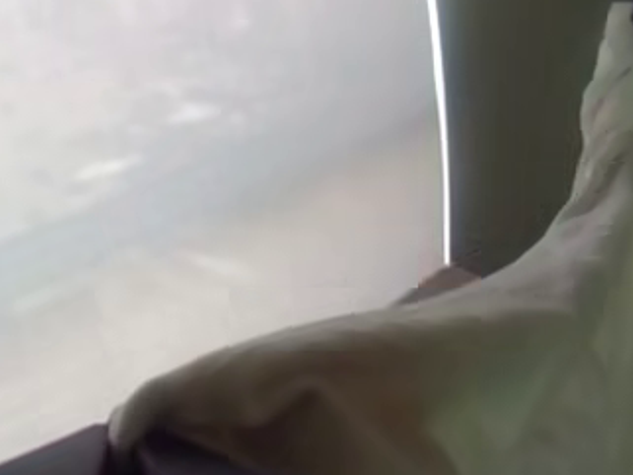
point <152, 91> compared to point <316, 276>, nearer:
point <152, 91>
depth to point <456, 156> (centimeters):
140.4
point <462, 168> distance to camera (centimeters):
141.5
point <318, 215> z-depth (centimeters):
111.8
